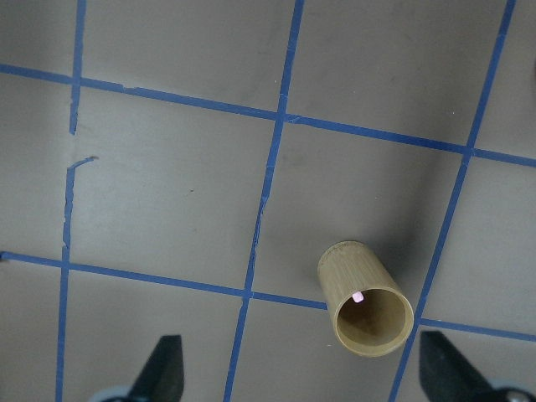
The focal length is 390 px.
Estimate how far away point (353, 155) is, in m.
0.481
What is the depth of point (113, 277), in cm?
52.1
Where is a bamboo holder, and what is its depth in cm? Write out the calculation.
Position in the image: (373, 326)
Edge pixels: (326, 251), (393, 349)
Span in pixels = √((393 - 326)² + (349 - 251)²) = 119 px
True span ≈ 14.2 cm
Distance = focal length × true span / span in pixels = 390 × 14.2 / 119 = 46.5 cm
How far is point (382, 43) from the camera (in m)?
0.449
